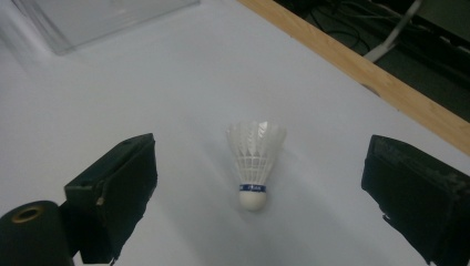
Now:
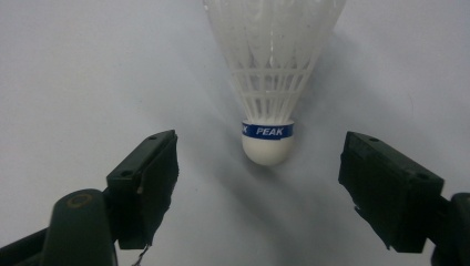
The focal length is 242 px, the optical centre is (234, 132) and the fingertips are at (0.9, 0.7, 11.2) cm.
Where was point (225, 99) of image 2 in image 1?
[229, 177]
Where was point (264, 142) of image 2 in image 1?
[251, 193]
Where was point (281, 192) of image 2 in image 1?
[259, 230]
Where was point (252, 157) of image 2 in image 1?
[243, 203]
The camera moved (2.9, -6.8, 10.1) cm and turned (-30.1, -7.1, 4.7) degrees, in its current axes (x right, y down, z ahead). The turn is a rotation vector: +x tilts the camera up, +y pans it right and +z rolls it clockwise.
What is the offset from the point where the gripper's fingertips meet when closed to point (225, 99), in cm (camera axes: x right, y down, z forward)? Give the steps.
Match in image 1: (229, 177)
Lens distortion: small
Corrected for the turn = (229, 177) rotated by (30.1, 7.1, -4.7) degrees = (259, 45)
Disparity in y = 45 - 99 = -54 px
Pixels from centre = 45 - 132 = -87 px
Depth = (focal length * move down - pixels from centre * move ahead) / disparity = (242 * (-6.8) - (-87) * 10.1) / (-54) = (-1645.6 - (-878.7)) / (-54) = -766.9 / (-54) = 14.2 cm
Right of the camera = (x - centre x) * depth / focal length = (225 - 234) * 14.2 / 242 = -0.5 cm
Down from the camera = (y - centre y) * depth / focal length = (99 - 132) * 14.2 / 242 = -1.9 cm
Offset = (right, down, depth) - fingertips = (-0.5, -1.9, 14.2) - (0.9, 0.7, 11.2) = (-1.4, -2.6, 3.0) cm
Between the fingers? no
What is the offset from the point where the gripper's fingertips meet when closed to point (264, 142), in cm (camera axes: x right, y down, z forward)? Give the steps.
Match in image 1: (251, 193)
Lens distortion: small
Corrected for the turn = (251, 193) rotated by (30.1, 7.1, -4.7) degrees = (282, 60)
Disparity in y = 60 - 142 = -82 px
Pixels from centre = 60 - 132 = -72 px
Depth = (focal length * move down - pixels from centre * move ahead) / disparity = (242 * (-6.8) - (-72) * 10.1) / (-82) = (-1645.6 - (-727.2)) / (-82) = -918.4 / (-82) = 11.2 cm
Right of the camera = (x - centre x) * depth / focal length = (264 - 234) * 11.2 / 242 = 1.4 cm
Down from the camera = (y - centre y) * depth / focal length = (142 - 132) * 11.2 / 242 = 0.5 cm
Offset = (right, down, depth) - fingertips = (1.4, 0.5, 11.2) - (0.9, 0.7, 11.2) = (0.5, -0.2, 0.0) cm
Between the fingers? yes
